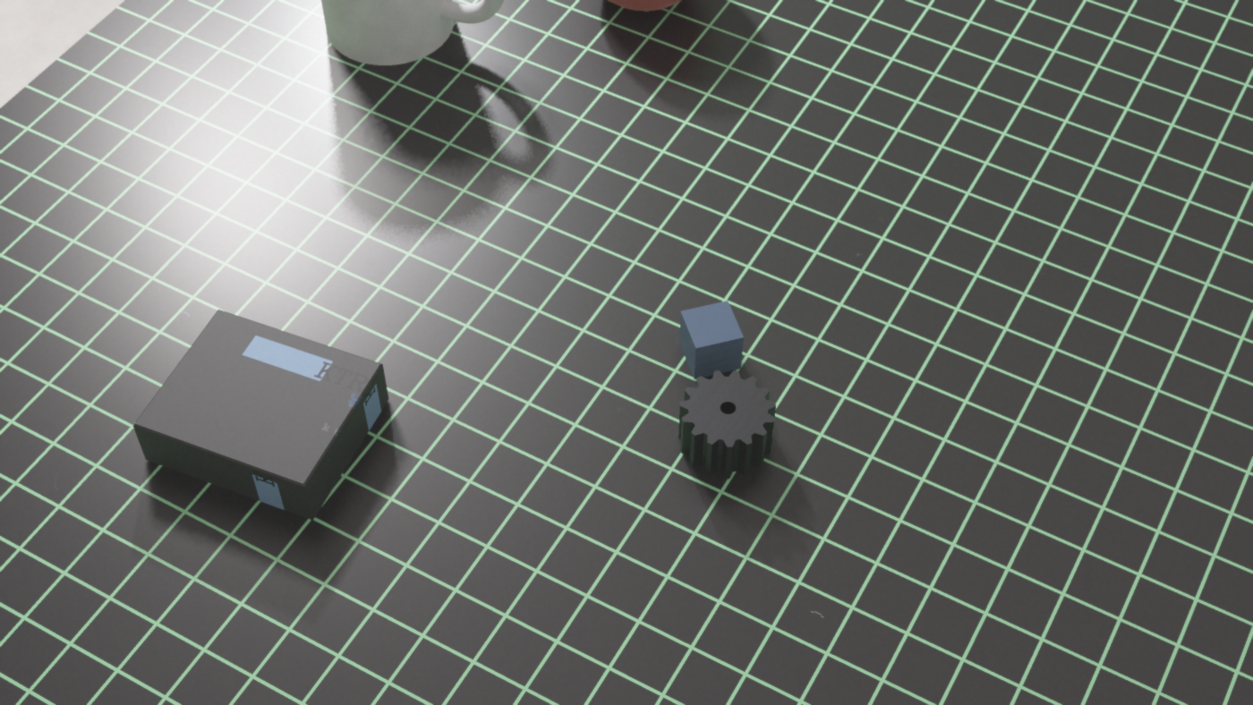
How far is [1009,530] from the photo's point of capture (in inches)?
28.22

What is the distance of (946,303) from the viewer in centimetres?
79.5

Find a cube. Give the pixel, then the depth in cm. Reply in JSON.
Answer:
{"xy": [711, 339], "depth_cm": 75.3}

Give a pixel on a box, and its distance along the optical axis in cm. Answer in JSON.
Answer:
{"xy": [263, 413], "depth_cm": 72.1}

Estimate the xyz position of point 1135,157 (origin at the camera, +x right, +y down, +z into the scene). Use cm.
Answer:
(25.6, -9.9, 85.6)

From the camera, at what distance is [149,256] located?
813 millimetres

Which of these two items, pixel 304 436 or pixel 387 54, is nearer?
pixel 304 436

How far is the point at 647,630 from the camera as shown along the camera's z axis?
68.6cm

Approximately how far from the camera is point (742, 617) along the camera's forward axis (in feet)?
2.264

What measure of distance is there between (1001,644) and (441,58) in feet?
1.410

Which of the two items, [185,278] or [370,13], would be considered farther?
[370,13]

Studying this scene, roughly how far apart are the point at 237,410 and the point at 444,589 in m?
0.119

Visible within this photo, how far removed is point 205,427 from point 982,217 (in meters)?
0.382

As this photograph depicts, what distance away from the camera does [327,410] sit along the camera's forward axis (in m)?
0.722

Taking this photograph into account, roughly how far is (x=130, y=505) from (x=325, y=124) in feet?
0.788

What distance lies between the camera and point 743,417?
2.376 feet

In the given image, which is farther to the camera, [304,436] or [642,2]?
[642,2]

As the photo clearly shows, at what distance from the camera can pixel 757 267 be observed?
2.656 ft

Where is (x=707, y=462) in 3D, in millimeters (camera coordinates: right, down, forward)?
(35, 47, 727)
